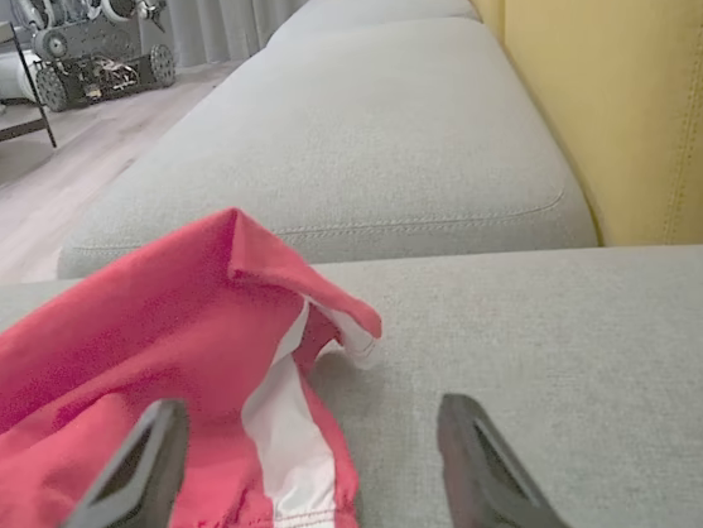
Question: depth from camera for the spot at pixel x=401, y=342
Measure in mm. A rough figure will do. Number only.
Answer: 324

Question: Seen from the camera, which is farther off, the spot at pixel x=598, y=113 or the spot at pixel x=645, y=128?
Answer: spot at pixel x=598, y=113

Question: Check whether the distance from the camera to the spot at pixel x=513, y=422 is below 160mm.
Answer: no

